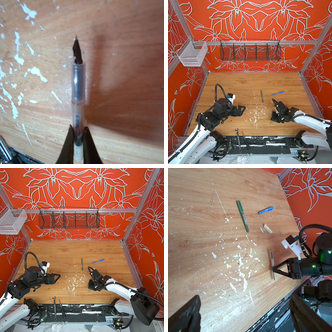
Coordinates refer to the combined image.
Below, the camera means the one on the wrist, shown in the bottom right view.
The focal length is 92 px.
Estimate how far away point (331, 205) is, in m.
0.573
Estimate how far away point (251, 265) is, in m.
0.352
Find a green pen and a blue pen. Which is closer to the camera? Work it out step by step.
Green pen: pixel (243, 216), depth ~ 38.9 cm
Blue pen: pixel (265, 210), depth ~ 48.8 cm
Compare the depths: 38.9 < 48.8
Answer: green pen
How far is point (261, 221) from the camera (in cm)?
46.0
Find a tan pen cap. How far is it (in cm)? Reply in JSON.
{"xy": [267, 228], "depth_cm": 45.4}
